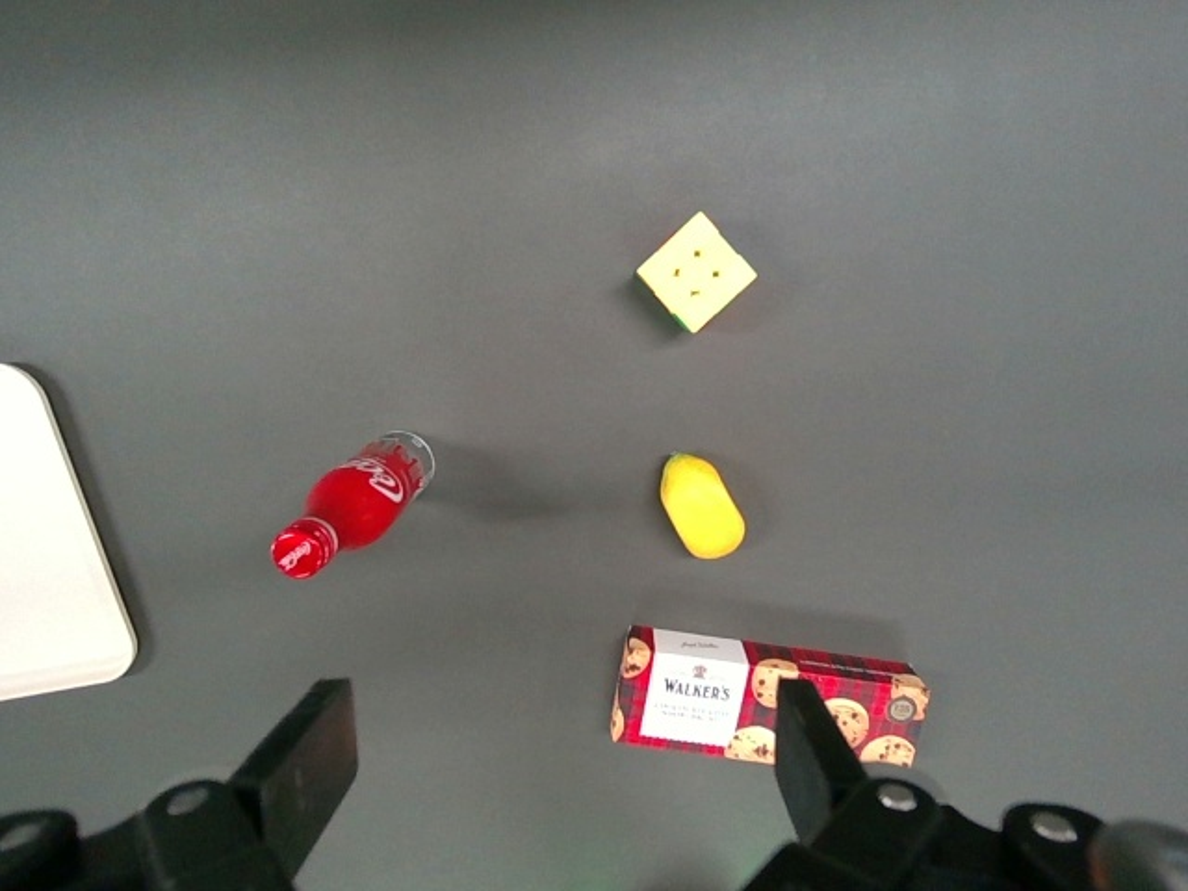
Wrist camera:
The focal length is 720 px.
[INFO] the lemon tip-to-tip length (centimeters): 8
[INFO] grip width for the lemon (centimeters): 5
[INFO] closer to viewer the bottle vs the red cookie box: bottle
